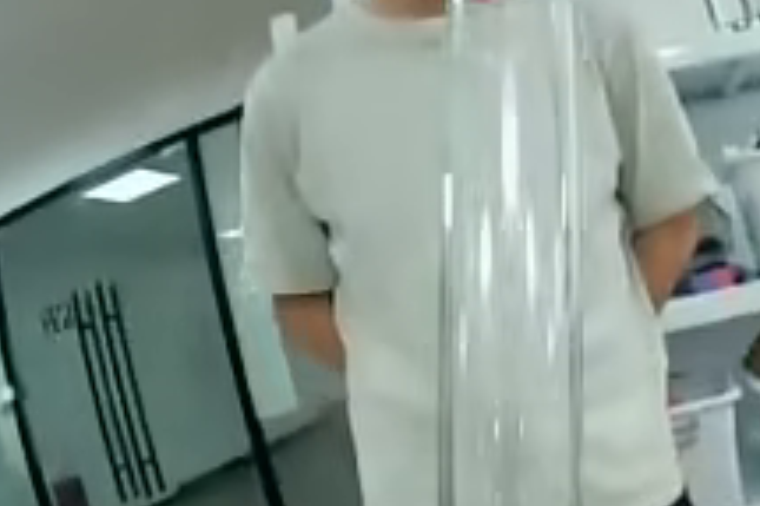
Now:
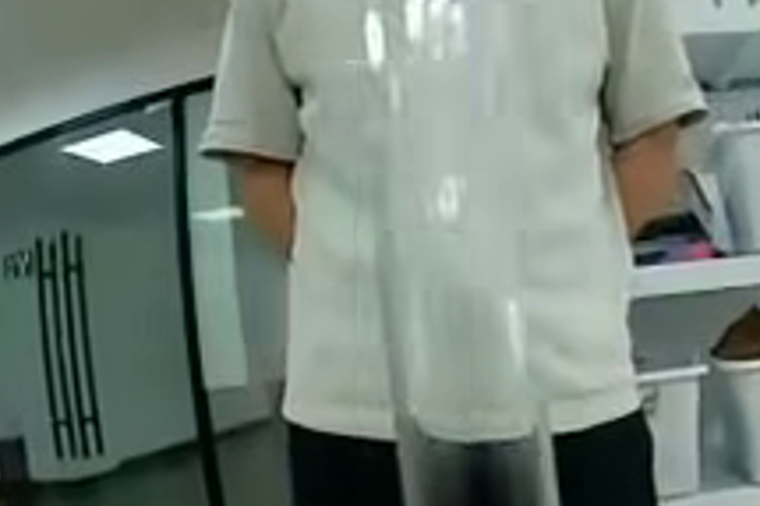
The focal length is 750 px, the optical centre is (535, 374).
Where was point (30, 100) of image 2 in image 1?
[46, 158]
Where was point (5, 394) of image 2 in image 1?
[59, 443]
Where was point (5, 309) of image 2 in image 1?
[49, 363]
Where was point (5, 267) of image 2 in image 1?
[44, 323]
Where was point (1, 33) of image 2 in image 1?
[6, 98]
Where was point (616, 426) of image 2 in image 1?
out of view
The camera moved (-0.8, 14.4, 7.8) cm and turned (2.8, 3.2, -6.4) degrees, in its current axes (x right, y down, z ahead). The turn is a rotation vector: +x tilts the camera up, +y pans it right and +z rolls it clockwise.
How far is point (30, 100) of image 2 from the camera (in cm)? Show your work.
Match in image 1: (46, 158)
Lens distortion: too large to triangulate
Estimated depth ≈ 312.1 cm
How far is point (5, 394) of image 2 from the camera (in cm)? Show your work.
Match in image 1: (59, 443)
Lens distortion: too large to triangulate
Estimated depth ≈ 333.0 cm
